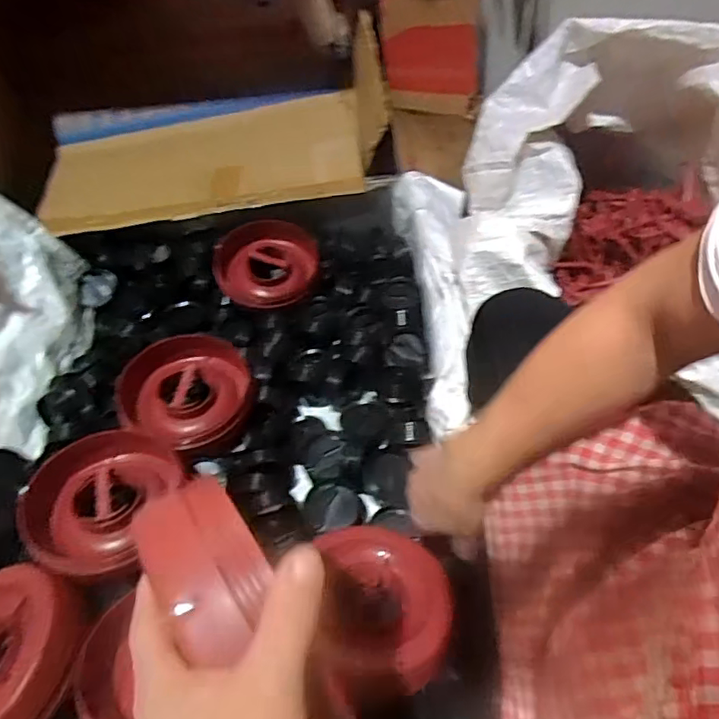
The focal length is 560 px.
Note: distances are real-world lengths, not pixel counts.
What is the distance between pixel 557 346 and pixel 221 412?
42.7 cm

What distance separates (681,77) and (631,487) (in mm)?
517

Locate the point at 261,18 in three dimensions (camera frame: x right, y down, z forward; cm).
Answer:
(-18.7, -65.2, 107.8)

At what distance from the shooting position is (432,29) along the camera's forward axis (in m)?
0.770

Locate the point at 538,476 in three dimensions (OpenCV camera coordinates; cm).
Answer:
(14.7, 9.6, 46.4)

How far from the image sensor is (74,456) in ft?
2.022

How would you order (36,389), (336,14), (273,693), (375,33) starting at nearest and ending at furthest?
(273,693), (36,389), (375,33), (336,14)

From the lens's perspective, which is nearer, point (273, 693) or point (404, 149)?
point (273, 693)

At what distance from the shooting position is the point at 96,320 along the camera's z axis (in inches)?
37.18

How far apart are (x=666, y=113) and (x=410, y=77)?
13.87 inches

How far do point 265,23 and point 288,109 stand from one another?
0.247 metres

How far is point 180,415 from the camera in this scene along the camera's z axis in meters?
0.696

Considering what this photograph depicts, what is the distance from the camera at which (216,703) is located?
0.213m

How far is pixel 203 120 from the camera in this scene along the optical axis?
1000 mm

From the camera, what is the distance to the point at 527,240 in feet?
2.177

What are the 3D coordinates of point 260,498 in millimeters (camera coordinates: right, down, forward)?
(-117, 164, 663)

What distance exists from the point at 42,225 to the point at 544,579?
2.897 feet

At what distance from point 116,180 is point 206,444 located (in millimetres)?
553

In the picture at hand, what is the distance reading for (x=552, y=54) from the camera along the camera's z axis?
688 mm

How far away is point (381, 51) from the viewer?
0.894m

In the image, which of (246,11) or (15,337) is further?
(246,11)

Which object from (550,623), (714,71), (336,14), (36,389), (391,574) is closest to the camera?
(550,623)

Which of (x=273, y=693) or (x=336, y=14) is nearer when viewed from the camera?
(x=273, y=693)
